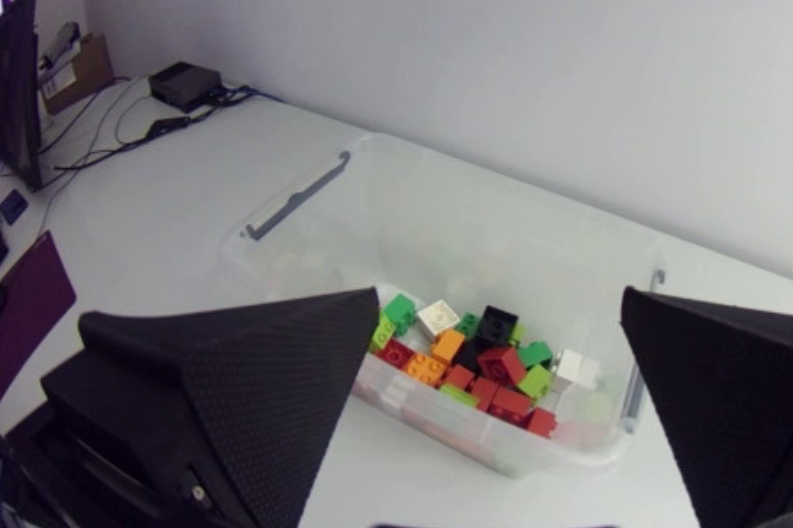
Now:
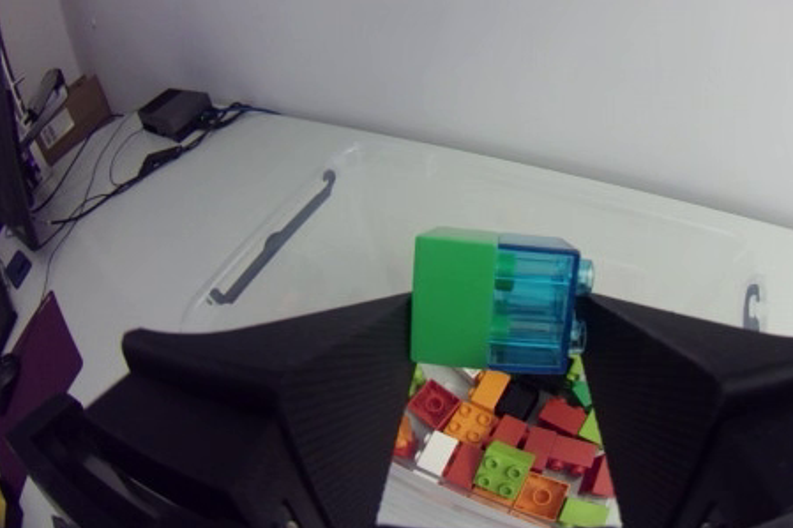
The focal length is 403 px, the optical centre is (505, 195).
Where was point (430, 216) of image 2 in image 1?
[415, 205]
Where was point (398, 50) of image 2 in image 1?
[402, 60]
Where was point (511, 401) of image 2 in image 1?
[465, 355]
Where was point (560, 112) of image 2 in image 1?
[534, 131]
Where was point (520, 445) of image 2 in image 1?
[467, 389]
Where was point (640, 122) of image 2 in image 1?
[601, 148]
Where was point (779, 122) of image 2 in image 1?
[724, 160]
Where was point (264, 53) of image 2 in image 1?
[279, 44]
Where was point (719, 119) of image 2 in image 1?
[670, 152]
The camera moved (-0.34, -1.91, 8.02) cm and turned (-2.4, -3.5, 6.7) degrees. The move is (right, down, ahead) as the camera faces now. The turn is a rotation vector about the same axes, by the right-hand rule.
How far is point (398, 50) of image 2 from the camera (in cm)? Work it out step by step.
Same point in image 1: (402, 60)
Lens distortion: too large to triangulate
Estimated depth ≈ 51.3 cm
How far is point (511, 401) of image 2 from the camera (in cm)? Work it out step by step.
Same point in image 1: (465, 355)
Lens distortion: too large to triangulate
Estimated depth ≈ 27.1 cm
